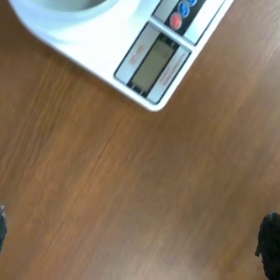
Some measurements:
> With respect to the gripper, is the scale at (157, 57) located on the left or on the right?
Right!
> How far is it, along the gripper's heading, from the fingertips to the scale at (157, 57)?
It's 0.216 m.
